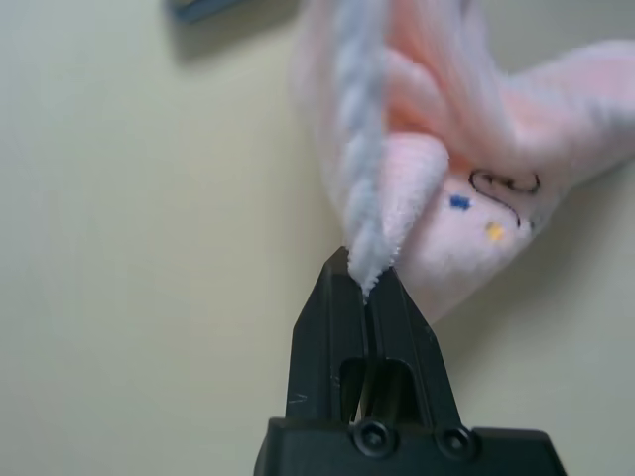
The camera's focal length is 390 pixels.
Depth estimate for point <616, 207>, please. Report lengths in inches. -> 8.6 inches
What's the z-distance of point <285, 96> from the camera (inches)? -> 12.0 inches
At what distance from the camera does point <475, 370> appear (inches)? -> 9.2 inches
From where this photo was taken, how far away is point <591, 205> (inches)? -> 8.8 inches
